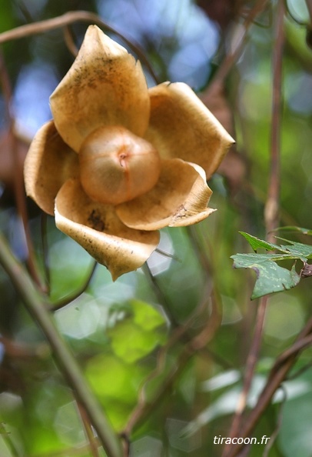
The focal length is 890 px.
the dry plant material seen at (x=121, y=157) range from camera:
34.3 cm
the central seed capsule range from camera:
34.3 cm
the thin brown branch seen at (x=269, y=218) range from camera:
41.2 cm
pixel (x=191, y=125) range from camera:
34.6 cm
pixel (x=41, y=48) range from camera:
60.3 cm
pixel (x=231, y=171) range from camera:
46.5 cm
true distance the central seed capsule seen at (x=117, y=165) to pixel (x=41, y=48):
28.5 cm
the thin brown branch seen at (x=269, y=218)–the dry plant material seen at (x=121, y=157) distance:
9.7 cm
